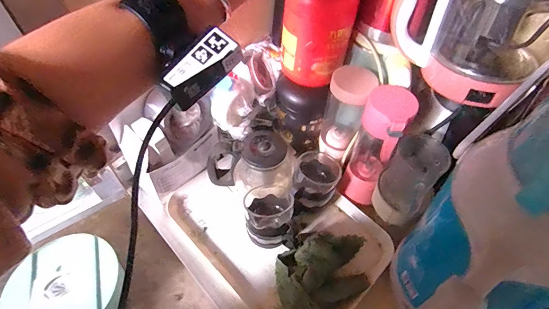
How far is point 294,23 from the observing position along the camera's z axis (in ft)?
1.56

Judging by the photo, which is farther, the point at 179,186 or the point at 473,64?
the point at 179,186

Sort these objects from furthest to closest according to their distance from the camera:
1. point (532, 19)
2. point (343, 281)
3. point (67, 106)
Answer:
1. point (343, 281)
2. point (532, 19)
3. point (67, 106)

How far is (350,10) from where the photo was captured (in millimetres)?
453

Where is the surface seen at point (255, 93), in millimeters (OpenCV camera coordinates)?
(-31, -106, 566)

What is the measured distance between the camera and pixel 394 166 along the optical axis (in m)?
0.50

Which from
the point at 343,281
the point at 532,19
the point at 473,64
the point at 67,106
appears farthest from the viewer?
the point at 343,281

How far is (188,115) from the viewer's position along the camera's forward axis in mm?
513

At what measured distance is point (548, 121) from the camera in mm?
219

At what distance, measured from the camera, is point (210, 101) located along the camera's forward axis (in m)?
0.53

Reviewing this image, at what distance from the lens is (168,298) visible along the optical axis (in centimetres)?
61.4

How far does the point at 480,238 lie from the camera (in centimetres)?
26.8

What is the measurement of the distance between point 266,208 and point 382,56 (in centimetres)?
30.2

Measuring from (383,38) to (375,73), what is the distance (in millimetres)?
55

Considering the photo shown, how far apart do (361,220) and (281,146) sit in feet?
0.66

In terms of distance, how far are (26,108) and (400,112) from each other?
0.39 metres

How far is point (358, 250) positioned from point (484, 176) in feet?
0.97

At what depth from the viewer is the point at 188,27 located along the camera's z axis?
0.884ft

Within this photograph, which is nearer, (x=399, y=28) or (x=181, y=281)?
(x=399, y=28)

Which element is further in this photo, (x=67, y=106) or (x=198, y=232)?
(x=198, y=232)

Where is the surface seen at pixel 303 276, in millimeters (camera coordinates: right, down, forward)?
(44, 181, 476)

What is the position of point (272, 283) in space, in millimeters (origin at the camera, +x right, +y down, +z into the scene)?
(-2, 202, 506)

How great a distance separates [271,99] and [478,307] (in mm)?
443
